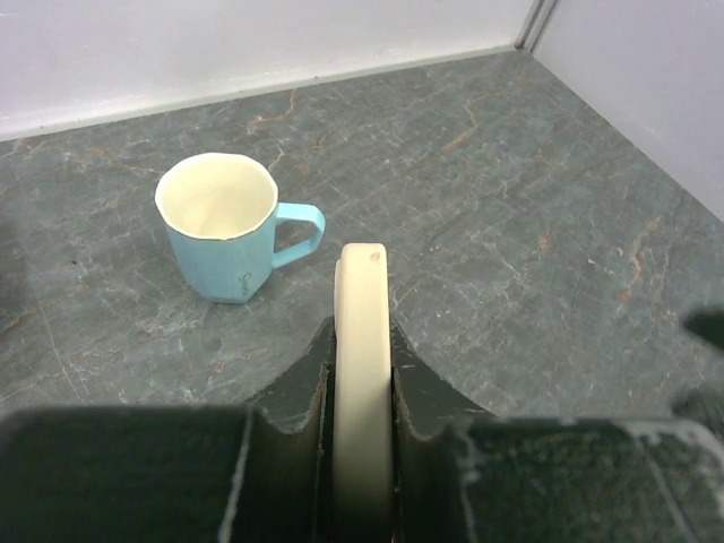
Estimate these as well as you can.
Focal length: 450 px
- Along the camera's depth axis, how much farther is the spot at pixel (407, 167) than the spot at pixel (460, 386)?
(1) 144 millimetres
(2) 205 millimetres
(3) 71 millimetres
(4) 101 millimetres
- (1) 144 millimetres
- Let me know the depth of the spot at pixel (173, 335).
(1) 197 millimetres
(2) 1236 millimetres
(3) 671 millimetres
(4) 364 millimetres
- (4) 364 millimetres
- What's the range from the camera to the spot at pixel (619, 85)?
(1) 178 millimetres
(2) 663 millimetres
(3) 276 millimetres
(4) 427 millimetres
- (2) 663 millimetres
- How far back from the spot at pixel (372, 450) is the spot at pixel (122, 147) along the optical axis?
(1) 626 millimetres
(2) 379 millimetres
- (2) 379 millimetres
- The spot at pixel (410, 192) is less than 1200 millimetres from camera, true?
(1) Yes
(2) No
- (1) Yes
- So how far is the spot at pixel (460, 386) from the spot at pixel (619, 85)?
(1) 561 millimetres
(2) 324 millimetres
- (1) 561 millimetres
